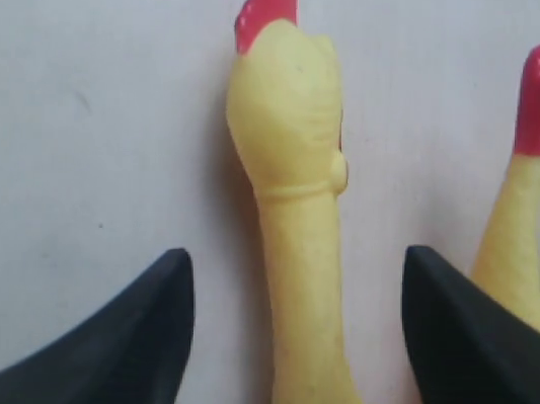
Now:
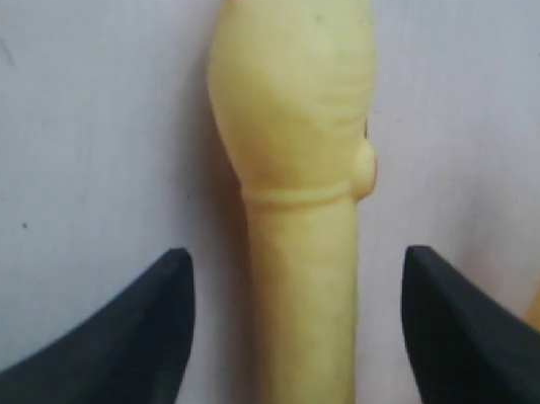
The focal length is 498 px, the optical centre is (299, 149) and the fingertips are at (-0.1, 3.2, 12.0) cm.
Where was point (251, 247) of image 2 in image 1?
[263, 231]
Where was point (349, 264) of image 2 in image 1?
[334, 241]
